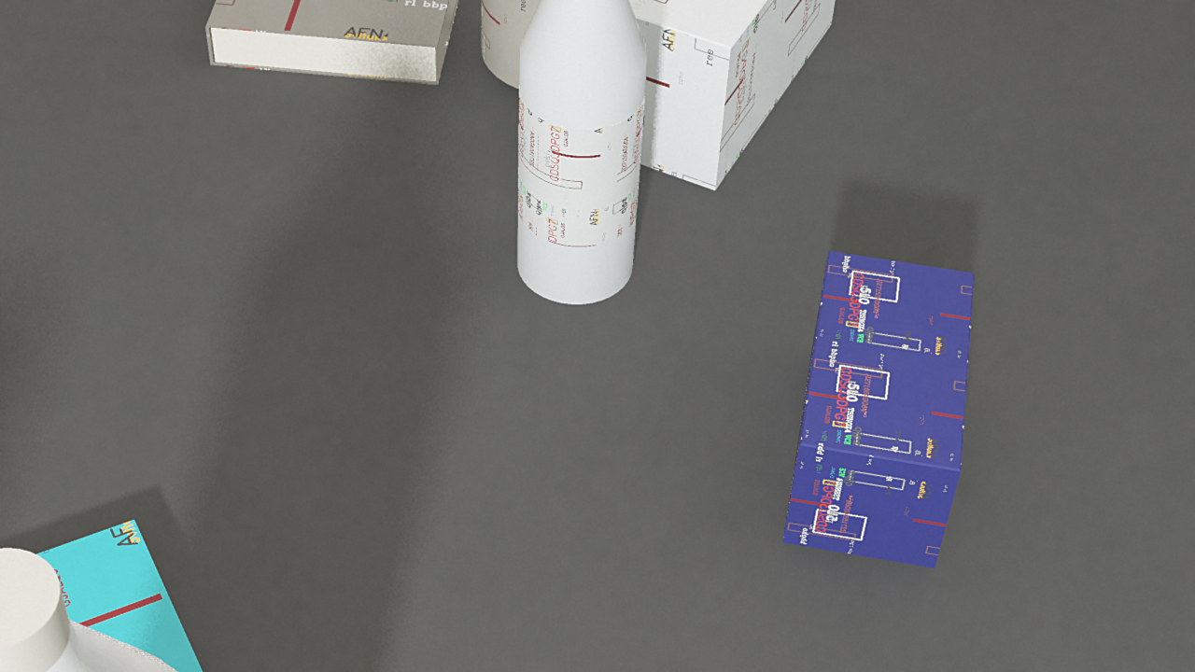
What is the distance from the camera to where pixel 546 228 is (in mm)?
941

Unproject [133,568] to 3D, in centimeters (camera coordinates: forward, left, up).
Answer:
(81.7, 19.9, -10.0)

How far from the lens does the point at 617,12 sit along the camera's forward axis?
864mm

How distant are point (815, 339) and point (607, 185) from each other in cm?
13.1

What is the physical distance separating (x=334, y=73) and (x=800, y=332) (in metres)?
0.321

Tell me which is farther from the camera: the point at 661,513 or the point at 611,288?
the point at 611,288

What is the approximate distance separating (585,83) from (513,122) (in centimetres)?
20.4

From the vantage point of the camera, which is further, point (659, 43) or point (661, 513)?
point (659, 43)

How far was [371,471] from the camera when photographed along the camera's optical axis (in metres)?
0.890

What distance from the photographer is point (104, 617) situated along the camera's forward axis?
799mm

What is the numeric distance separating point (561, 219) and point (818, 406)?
0.173 m

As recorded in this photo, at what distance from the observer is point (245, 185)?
102.6 cm

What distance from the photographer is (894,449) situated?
82.0 centimetres

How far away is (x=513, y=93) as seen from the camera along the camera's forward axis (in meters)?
1.090

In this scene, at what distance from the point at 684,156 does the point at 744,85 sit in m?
0.050

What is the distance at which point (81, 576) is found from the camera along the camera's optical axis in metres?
0.813

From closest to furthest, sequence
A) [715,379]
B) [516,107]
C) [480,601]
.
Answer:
[480,601], [715,379], [516,107]

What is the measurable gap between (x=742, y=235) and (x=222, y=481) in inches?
12.09

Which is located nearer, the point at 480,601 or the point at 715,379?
the point at 480,601

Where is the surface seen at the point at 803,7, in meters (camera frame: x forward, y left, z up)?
(1.071, -0.116, 0.185)

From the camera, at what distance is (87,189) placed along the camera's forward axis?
1.020 m

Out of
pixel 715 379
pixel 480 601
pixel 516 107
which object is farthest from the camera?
pixel 516 107

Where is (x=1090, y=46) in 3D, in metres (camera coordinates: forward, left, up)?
(1.142, -0.295, 0.173)
